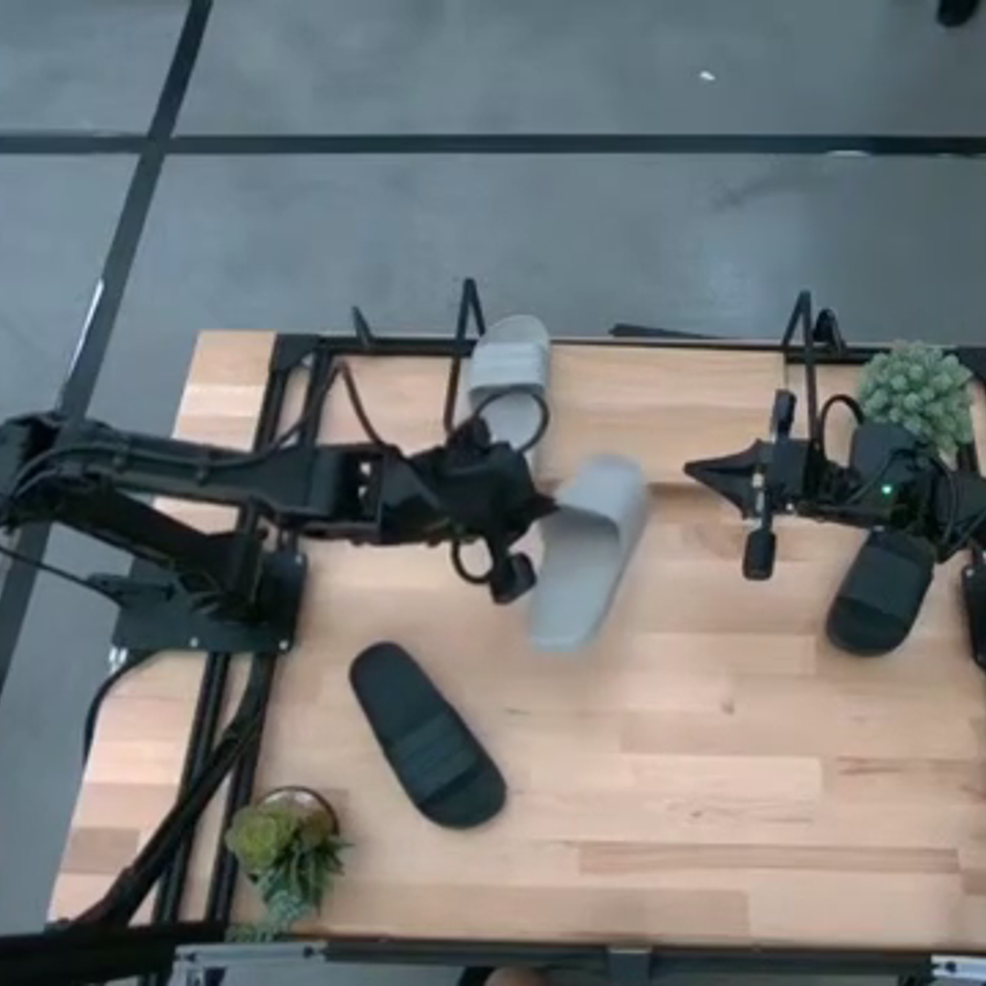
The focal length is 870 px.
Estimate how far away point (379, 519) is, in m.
0.723
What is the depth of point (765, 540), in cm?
82.8
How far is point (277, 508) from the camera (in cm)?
70.8
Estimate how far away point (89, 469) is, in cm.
67.1
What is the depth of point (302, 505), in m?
0.712
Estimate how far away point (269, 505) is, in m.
0.711
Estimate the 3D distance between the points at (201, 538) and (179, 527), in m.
0.030
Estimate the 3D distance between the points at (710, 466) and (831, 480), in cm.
11.9
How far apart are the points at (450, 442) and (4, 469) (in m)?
0.371
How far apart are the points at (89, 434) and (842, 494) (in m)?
0.648
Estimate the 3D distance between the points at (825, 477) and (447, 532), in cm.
36.2
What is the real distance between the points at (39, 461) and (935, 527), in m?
0.778
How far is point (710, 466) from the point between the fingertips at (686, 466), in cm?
2.6
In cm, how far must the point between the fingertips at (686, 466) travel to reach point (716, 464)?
3.2
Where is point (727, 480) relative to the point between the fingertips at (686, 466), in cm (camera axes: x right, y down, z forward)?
3.9, 1.4, -2.1
